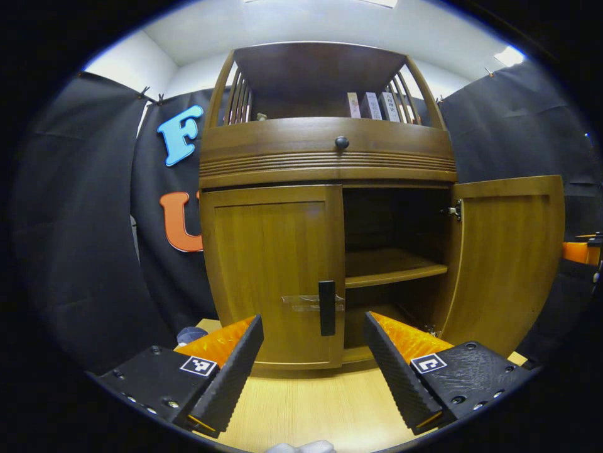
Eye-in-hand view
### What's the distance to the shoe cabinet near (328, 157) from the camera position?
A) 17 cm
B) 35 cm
B

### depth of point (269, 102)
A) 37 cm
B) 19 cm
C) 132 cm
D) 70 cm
D

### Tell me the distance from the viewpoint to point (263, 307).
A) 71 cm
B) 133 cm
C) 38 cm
C

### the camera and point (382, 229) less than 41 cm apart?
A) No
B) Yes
A

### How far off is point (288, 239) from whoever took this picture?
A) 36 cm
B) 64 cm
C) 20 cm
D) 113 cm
A

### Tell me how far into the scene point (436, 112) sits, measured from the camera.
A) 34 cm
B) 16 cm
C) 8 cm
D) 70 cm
A

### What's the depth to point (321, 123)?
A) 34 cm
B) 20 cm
A

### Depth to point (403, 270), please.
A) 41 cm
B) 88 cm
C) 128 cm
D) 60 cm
A

